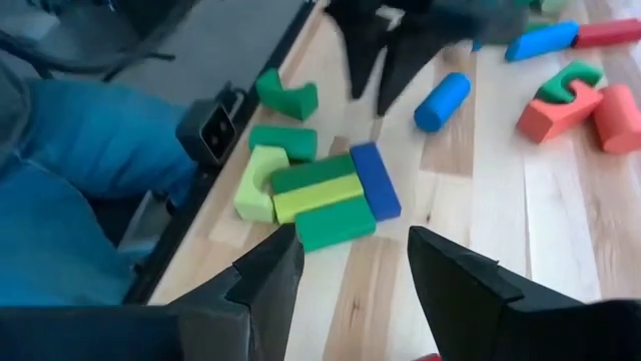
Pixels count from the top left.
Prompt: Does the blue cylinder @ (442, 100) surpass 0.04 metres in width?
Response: No.

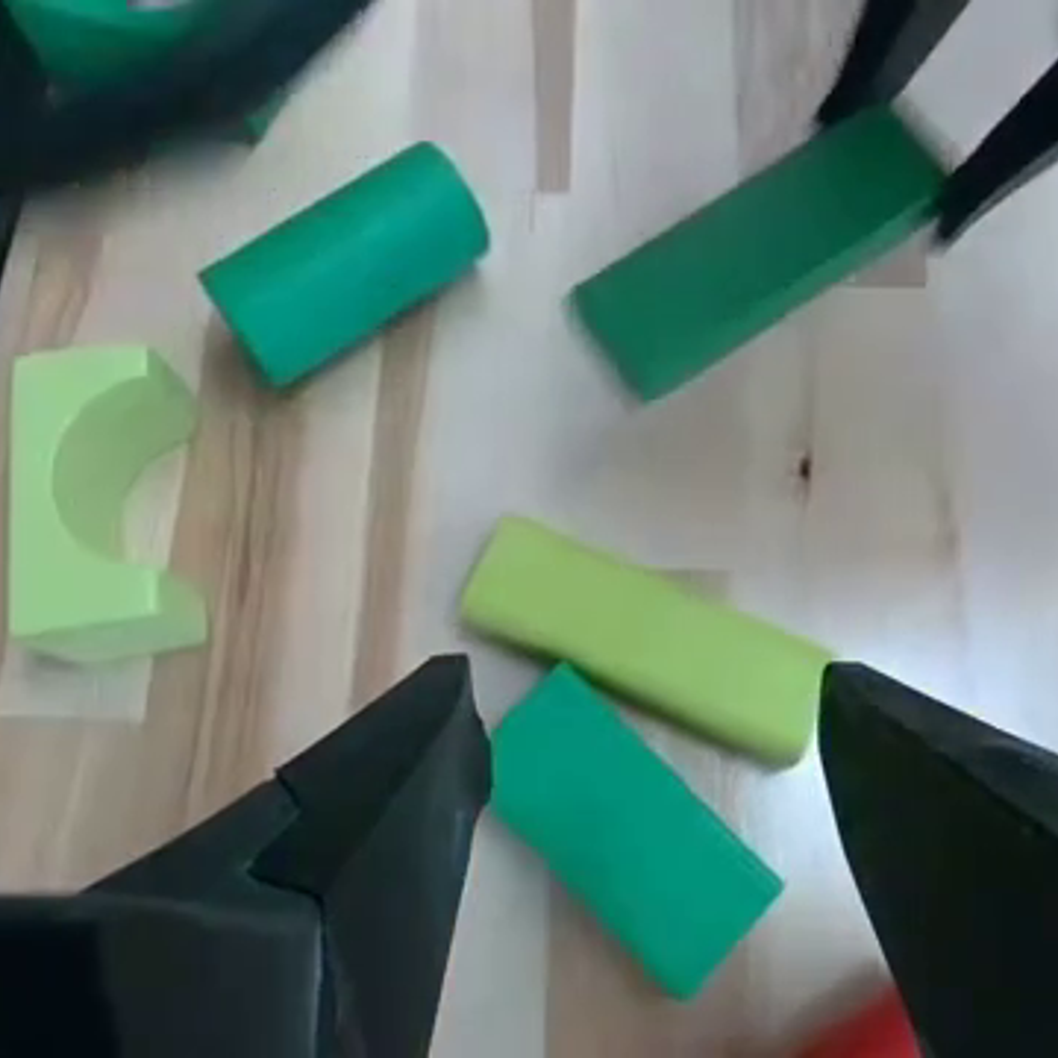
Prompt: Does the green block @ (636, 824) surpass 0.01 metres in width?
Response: Yes.

